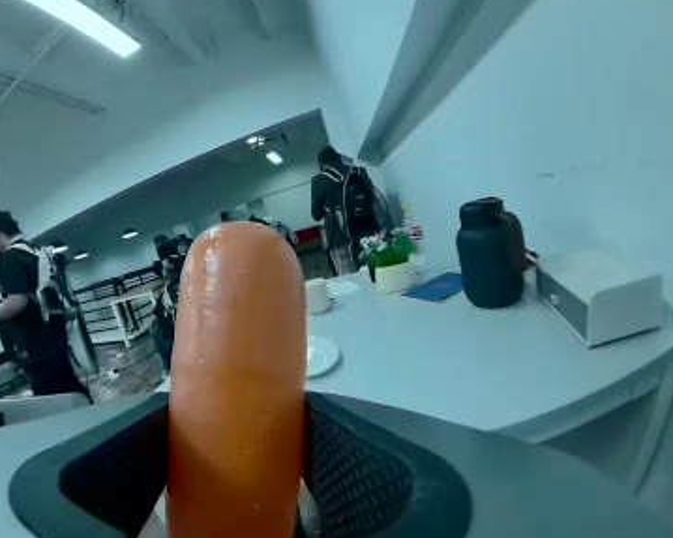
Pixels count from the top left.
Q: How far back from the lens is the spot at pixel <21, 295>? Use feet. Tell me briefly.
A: 2.8 feet from the camera.
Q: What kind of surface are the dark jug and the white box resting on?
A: A pale, smooth tabletop
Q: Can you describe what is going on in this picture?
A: A gripper holds an orange-brown sausage-shaped object up close to the camera. Behind it is a pale table with a potted plant, a dark jug, a white box with a drawer, a plate and a cup. Several people wearing backpacks are in the large room beyond.
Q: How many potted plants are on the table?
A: One
